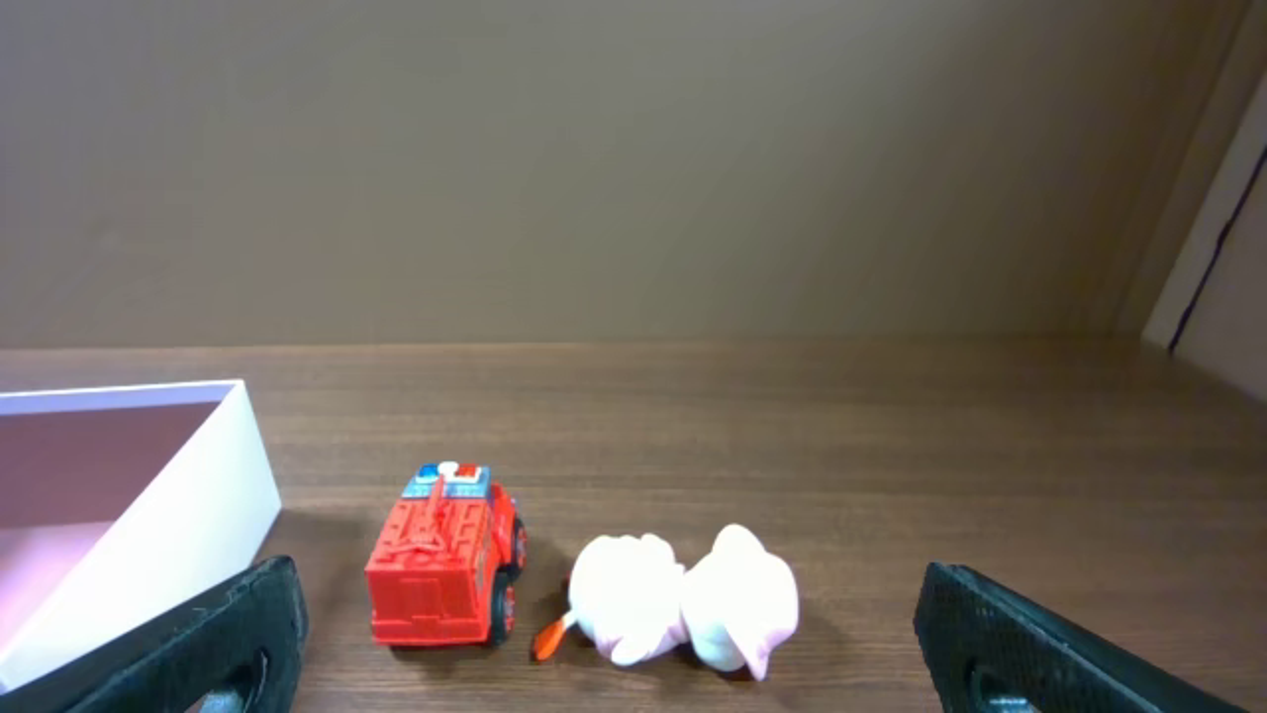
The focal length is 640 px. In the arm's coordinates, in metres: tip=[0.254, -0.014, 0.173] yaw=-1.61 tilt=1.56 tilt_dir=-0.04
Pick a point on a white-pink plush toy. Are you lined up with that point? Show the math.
White-pink plush toy: at (683, 599)
Spot straight below the gripper: below the picture
Error right in the picture ≈ 0.025 m
Error up in the picture ≈ 0.146 m
Picture right, in the arm's axes = (cos(yaw), sin(yaw)) = (cos(-1.61), sin(-1.61)) = (-0.039, -0.999)
Picture up, in the arm's axes = (-sin(yaw), cos(yaw)) = (0.999, -0.039)
Move = error right × picture right + error up × picture up = 0.025 × (-0.039, -0.999) + 0.146 × (0.999, -0.039) = (0.145, -0.031) m
New position = tip + move = (0.254, -0.014) + (0.145, -0.031) = (0.399, -0.045) m
Distance to move = √(0.145² + (-0.031)²) = 0.148 m
Lined up (within 0.02 m)? 0.148 ≥ 0.02, so no
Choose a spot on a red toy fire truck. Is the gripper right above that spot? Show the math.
Red toy fire truck: at (444, 561)
Spot straight below the gripper: below the picture
Error right in the picture ≈ -0.078 m
Error up in the picture ≈ 0.136 m
Picture right, in the arm's axes = (cos(yaw), sin(yaw)) = (cos(-1.61), sin(-1.61)) = (-0.039, -0.999)
Picture up, in the arm's axes = (-sin(yaw), cos(yaw)) = (0.999, -0.039)
Move = error right × picture right + error up × picture up = -0.078 × (-0.039, -0.999) + 0.136 × (0.999, -0.039) = (0.139, 0.073) m
New position = tip + move = (0.254, -0.014) + (0.139, 0.073) = (0.393, 0.059) m
Distance to move = √(0.139² + 0.073²) = 0.157 m
Lined up (within 0.02 m)? 0.157 ≥ 0.02, so no
